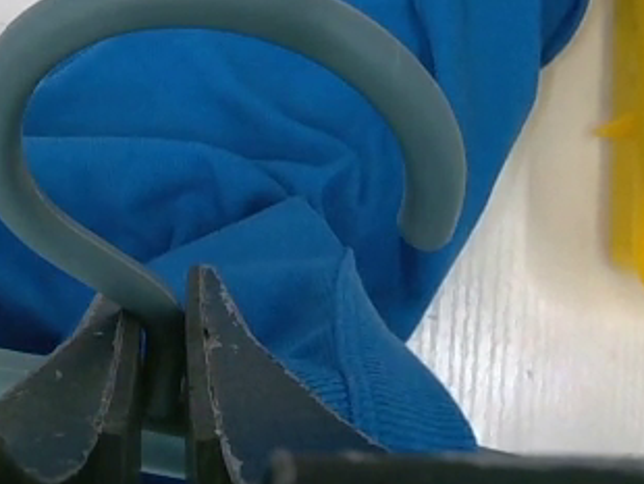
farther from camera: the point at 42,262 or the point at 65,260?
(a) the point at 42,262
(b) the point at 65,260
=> (a) the point at 42,262
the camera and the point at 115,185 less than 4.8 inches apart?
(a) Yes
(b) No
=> (b) No
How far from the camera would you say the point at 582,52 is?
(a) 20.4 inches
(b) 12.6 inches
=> (b) 12.6 inches
